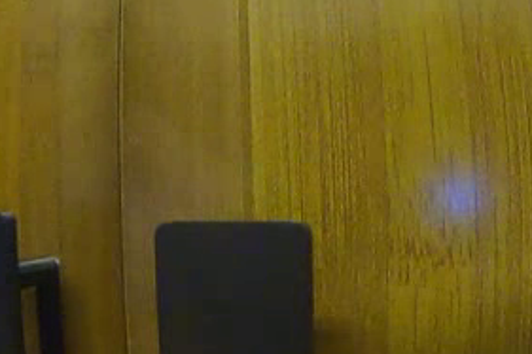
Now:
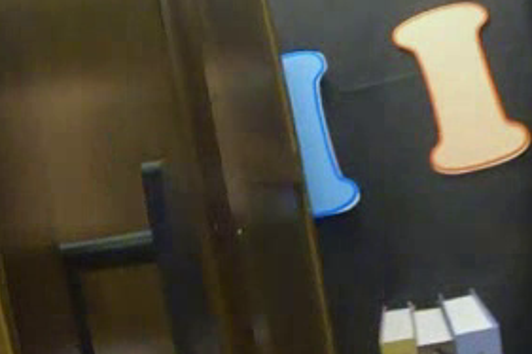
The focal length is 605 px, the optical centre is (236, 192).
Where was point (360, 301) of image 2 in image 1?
hidden
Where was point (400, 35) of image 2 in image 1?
out of view
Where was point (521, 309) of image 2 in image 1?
out of view
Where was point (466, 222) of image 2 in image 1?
out of view
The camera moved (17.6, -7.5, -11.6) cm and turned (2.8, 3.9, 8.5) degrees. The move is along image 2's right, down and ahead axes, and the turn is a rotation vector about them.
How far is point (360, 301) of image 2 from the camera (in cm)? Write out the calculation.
Same point in image 1: hidden, so can't triangulate
Depth ≈ 94.0 cm
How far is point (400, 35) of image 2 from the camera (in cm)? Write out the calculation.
Same point in image 1: out of view, so can't triangulate
Depth ≈ 92.5 cm
